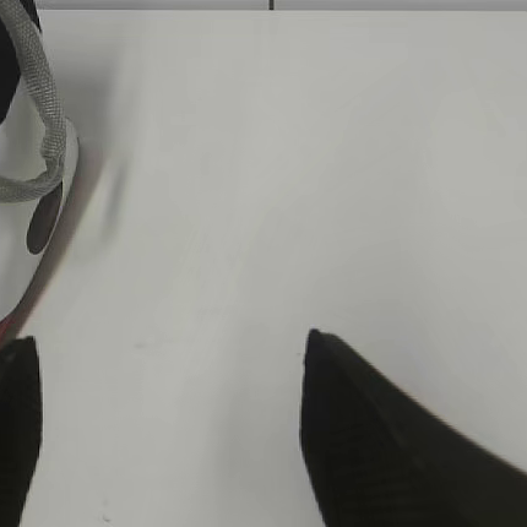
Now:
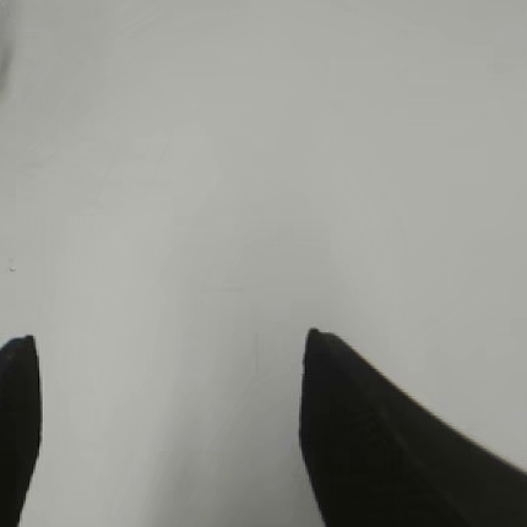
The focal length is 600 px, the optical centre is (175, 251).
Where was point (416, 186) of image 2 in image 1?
out of view
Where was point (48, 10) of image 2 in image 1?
[173, 121]
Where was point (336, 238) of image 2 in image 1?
out of view
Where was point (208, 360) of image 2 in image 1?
out of view
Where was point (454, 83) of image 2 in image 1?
out of view
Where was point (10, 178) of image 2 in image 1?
[111, 372]
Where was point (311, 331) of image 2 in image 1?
on the gripper
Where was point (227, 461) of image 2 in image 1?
out of view
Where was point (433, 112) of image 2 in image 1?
out of view
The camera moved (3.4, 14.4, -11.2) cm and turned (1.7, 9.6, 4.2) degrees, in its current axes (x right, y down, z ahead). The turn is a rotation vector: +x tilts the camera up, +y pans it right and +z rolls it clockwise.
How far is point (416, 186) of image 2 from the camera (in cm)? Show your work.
Same point in image 1: out of view, so can't triangulate
Depth ≈ 42.7 cm
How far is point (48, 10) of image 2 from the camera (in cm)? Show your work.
Same point in image 1: (173, 121)
Lens distortion: small
With the camera's turn undone = (173, 121) rotated by (-1.7, -9.6, -4.2) degrees = (63, 142)
Parallax in y = 142 − 10 = 132 px
Pixels from centre = 142 − 251 = -109 px
Depth = (focal length × move down − pixels from centre × move ahead) ÷ parallax = (600 × 14.4 − (-109) × (-11.2)) ÷ 132 = (8640 − 1220.8) ÷ 132 = 7419.2 ÷ 132 = 56.2 cm
